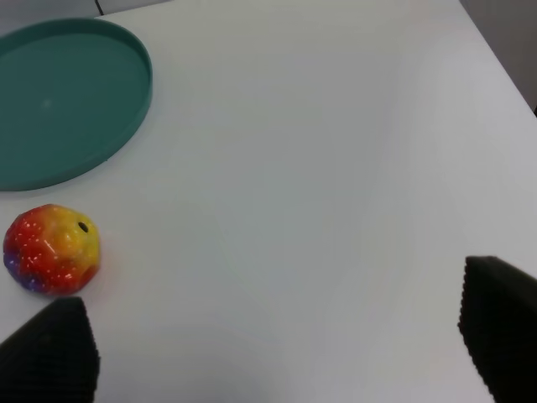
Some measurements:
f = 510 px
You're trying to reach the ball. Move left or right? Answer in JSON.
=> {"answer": "left"}
